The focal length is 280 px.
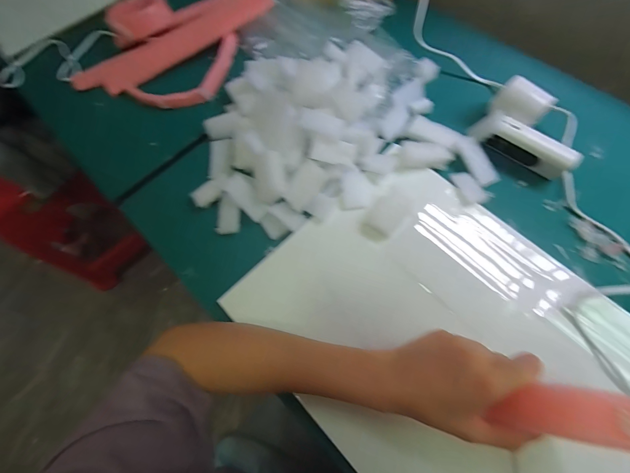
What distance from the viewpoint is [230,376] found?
24.5cm

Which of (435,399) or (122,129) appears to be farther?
(122,129)

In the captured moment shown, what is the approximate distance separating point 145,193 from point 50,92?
27.7cm

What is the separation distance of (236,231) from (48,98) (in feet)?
1.341

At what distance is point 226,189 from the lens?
35.2cm

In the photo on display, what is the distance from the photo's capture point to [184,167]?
381mm

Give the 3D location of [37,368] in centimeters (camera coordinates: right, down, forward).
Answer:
(-103.3, 49.0, 104.1)

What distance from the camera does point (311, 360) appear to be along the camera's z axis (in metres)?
0.246

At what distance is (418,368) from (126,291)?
1.256 meters

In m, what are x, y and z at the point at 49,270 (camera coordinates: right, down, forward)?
(-1.102, 0.141, 1.160)

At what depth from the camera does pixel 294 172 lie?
333mm

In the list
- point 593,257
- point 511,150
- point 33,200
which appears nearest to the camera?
point 593,257

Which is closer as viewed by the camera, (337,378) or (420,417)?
(420,417)

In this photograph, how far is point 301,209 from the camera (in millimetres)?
338

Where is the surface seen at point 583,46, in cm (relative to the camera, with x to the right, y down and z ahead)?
(47.9, -33.9, 49.8)

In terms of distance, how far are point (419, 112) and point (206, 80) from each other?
0.314 meters

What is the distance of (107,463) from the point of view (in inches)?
7.09

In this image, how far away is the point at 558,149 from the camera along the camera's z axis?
326mm

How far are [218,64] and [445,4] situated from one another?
499 millimetres

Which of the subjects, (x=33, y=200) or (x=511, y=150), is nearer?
(x=511, y=150)

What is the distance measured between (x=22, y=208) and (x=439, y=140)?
1.039m

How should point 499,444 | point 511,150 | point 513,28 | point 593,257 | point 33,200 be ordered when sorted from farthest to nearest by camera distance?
point 33,200 → point 513,28 → point 511,150 → point 593,257 → point 499,444

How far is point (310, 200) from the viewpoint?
33.9 centimetres
